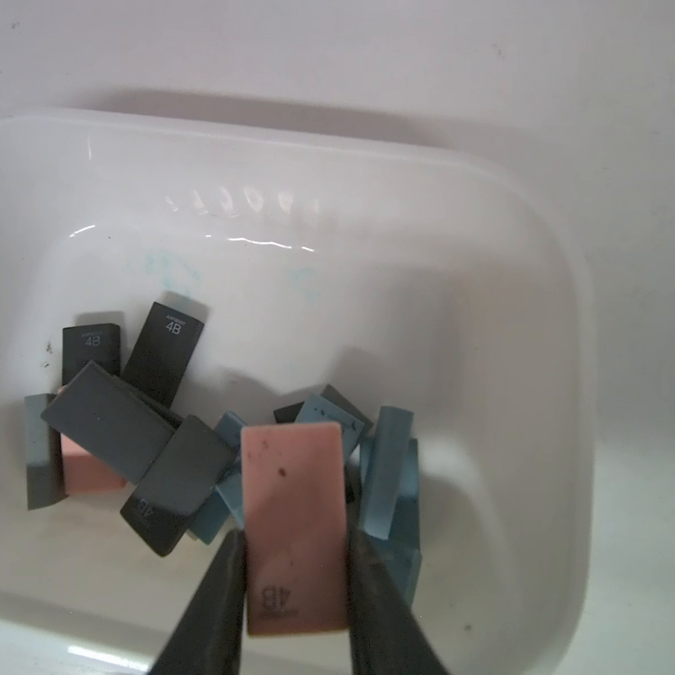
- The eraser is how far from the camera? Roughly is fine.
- 0.09 m
